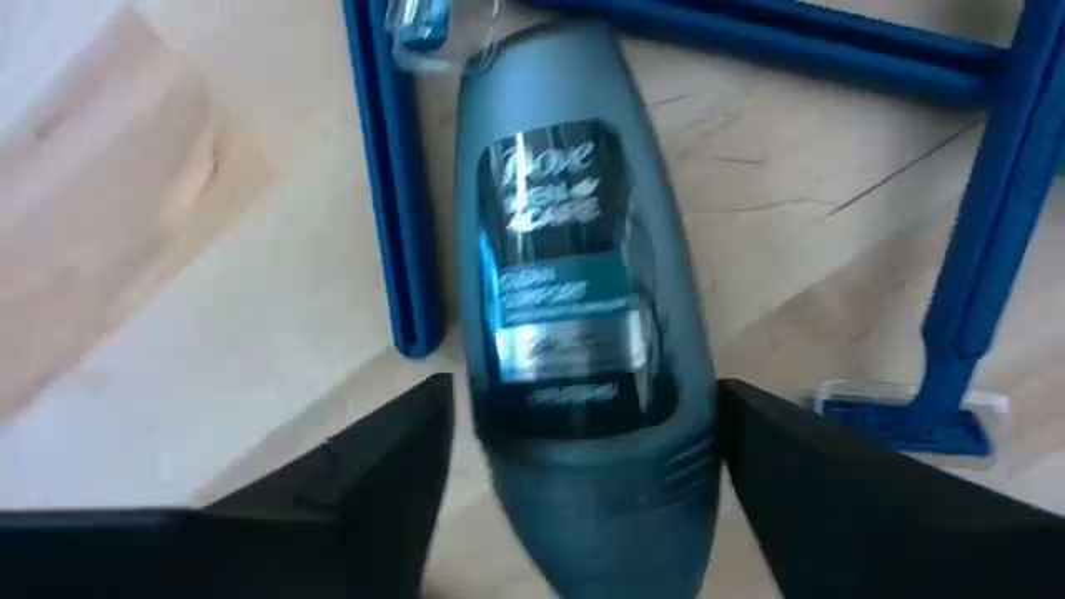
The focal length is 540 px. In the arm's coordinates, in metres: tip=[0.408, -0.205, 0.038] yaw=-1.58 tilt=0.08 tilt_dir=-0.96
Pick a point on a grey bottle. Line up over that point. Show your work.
Grey bottle: pixel (573, 300)
Where the gripper would land: (587, 397)
Gap right in the image ~ -0.004 m
Gap up in the image ~ 0.024 m
Image right, in the arm's axes = (cos(yaw), sin(yaw)) = (cos(-1.58), sin(-1.58)) = (-0.009, -1.000)
Image up, in the arm's axes = (-sin(yaw), cos(yaw)) = (1.000, -0.009)
Move = gap right * image right + gap up * image up = -0.004 * (-0.009, -1.000) + 0.024 * (1.000, -0.009) = (0.024, 0.004) m
Goal = tip + move = (0.408, -0.205) + (0.024, 0.004) = (0.432, -0.201) m
Distance to move = sqrt(0.024**2 + 0.004**2) = 0.024 m
Lined up to begin with (within 0.02 m)? 0.024 >= 0.02, so no
